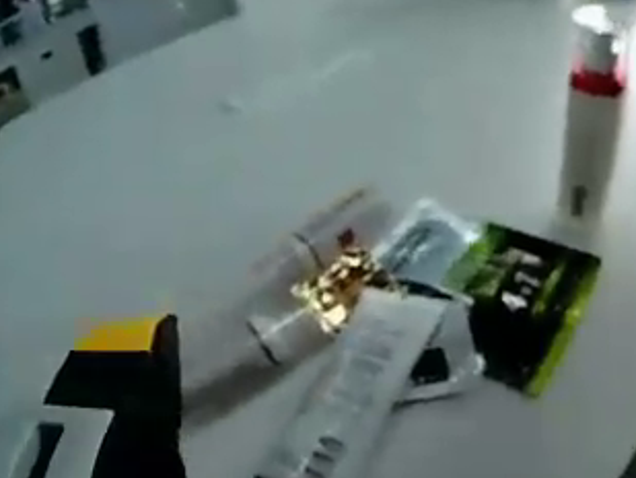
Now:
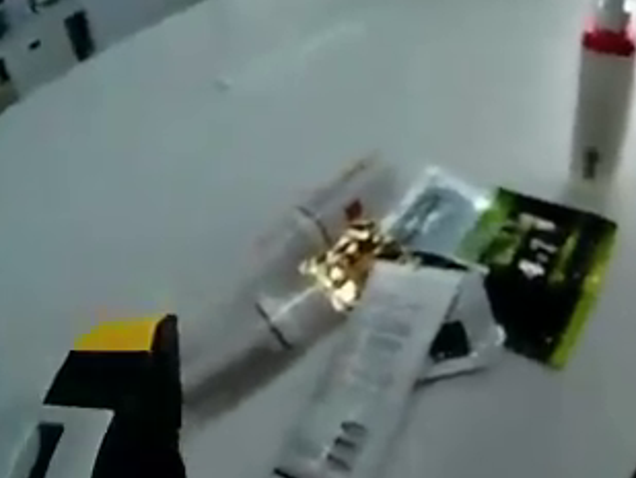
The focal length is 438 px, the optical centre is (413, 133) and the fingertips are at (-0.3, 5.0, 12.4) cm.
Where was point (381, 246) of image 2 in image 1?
[371, 273]
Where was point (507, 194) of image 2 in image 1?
[496, 229]
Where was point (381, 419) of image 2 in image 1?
[358, 436]
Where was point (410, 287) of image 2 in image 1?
[396, 314]
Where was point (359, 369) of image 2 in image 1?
[341, 389]
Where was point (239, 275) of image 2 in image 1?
[234, 294]
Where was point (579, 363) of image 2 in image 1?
[555, 392]
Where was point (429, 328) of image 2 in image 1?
[410, 353]
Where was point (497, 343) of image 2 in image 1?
[475, 371]
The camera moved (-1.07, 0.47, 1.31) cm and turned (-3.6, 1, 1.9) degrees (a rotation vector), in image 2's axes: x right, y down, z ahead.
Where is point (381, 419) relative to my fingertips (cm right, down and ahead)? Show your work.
In image 1: (358, 436)
Lens distortion: too large to triangulate
Estimated depth ≈ 18.0 cm
Right of the camera ≈ -1.5 cm
Down from the camera ≈ 13.9 cm
From the fingertips = (right, down, depth) - fingertips = (-1.5, 13.9, 18.0) - (-0.3, 5.0, 12.4) = (-1.2, 8.9, 5.6) cm
Between the fingers? no
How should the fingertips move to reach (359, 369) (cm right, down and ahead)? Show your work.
In image 1: (341, 389)
Lens distortion: too large to triangulate
Estimated depth ≈ 20.2 cm
Right of the camera ≈ -2.8 cm
Down from the camera ≈ 12.2 cm
From the fingertips = (right, down, depth) - fingertips = (-2.8, 12.2, 20.2) - (-0.3, 5.0, 12.4) = (-2.5, 7.2, 7.8) cm
Between the fingers? no
